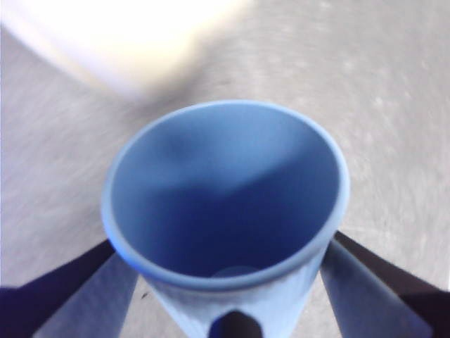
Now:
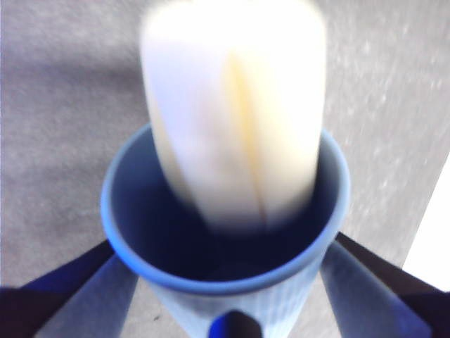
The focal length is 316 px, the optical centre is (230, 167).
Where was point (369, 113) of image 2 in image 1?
[314, 25]
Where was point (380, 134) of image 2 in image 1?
[342, 46]
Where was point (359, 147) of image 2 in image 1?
[320, 66]
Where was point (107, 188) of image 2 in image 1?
moved
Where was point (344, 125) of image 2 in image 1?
[286, 45]
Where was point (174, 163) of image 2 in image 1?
out of view
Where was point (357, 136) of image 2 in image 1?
[310, 54]
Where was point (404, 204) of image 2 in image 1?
[419, 119]
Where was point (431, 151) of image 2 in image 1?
[425, 51]
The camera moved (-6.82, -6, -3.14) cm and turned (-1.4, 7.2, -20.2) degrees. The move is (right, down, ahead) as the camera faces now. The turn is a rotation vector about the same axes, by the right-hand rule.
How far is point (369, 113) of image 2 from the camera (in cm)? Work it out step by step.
Same point in image 1: (314, 25)
Lens distortion: small
Corrected for the turn = (314, 25) rotated by (1.4, -7.2, 20.2) degrees = (318, 51)
Parallax in y = 51 - 113 = -62 px
Pixels from centre = 51 - 167 = -116 px
Depth = (focal length · move down - pixels from centre · move ahead) / parallax = (316 · (-6) - (-116) · (-3.14)) / (-62) = (-1896 - 364.24) / (-62) = -2260.24 / (-62) = 36.5 cm
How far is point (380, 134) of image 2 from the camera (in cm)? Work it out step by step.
Same point in image 1: (342, 46)
Lens distortion: small
Corrected for the turn = (342, 46) rotated by (1.4, -7.2, 20.2) degrees = (335, 81)
Parallax in y = 81 - 134 = -53 px
Pixels from centre = 81 - 167 = -86 px
Depth = (focal length · move down - pixels from centre · move ahead) / parallax = (316 · (-6) - (-86) · (-3.14)) / (-53) = (-1896 - 270.04) / (-53) = -2166.04 / (-53) = 40.9 cm
